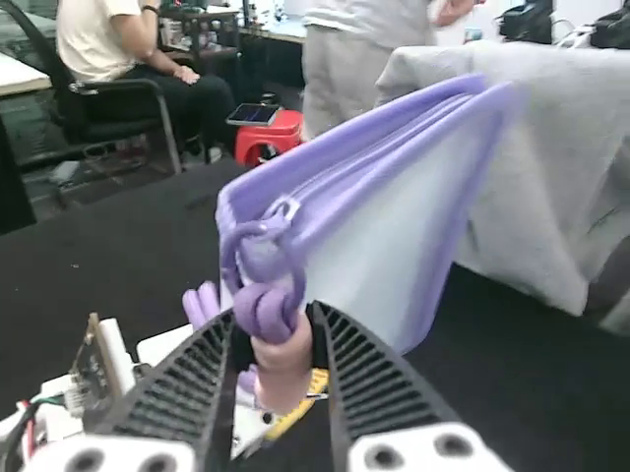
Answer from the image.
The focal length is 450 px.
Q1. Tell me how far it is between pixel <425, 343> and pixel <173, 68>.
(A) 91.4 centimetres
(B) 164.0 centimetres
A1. (B) 164.0 centimetres

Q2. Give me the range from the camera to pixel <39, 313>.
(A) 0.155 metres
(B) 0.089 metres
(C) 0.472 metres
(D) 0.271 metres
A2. (C) 0.472 metres

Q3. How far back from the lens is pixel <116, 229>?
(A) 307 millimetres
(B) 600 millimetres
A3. (B) 600 millimetres

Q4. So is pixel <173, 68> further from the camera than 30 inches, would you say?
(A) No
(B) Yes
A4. (B) Yes

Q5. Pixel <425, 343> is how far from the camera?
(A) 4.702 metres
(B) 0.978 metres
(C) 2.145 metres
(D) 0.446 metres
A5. (D) 0.446 metres

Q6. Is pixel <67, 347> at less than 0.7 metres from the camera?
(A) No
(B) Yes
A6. (B) Yes

